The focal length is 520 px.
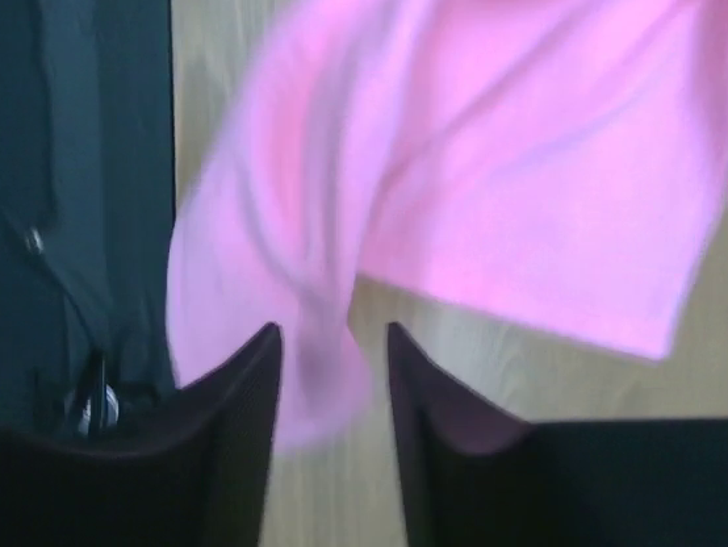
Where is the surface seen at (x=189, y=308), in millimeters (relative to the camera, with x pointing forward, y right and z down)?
(268, -91, 18)

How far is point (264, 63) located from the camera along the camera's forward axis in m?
0.26

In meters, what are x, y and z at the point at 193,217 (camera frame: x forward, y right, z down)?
(0.270, -0.090, -0.029)

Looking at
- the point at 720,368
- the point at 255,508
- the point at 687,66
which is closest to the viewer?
the point at 255,508

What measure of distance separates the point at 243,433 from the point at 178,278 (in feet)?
0.62

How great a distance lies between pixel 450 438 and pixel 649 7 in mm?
274

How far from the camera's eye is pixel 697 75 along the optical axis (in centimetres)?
26.1

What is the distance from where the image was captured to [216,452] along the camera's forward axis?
0.08m

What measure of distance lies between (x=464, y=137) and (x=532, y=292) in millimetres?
90

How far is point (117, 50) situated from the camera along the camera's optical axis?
0.26 m

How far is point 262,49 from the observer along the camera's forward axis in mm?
263

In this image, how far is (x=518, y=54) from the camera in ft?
0.85

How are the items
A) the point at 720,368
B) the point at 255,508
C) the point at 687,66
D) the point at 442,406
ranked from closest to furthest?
the point at 442,406 → the point at 255,508 → the point at 687,66 → the point at 720,368

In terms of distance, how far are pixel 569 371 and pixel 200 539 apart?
25.3 cm

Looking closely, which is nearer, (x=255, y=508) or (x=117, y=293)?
(x=255, y=508)

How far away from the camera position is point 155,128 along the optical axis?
26.9cm

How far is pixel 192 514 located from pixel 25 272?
269 millimetres

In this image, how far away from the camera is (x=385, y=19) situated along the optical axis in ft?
0.83

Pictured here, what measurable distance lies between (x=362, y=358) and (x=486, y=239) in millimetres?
92

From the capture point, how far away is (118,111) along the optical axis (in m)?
0.27

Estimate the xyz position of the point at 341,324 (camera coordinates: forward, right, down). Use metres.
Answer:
(0.276, -0.012, 0.027)

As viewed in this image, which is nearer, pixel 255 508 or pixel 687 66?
pixel 255 508

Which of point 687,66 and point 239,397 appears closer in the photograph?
point 239,397
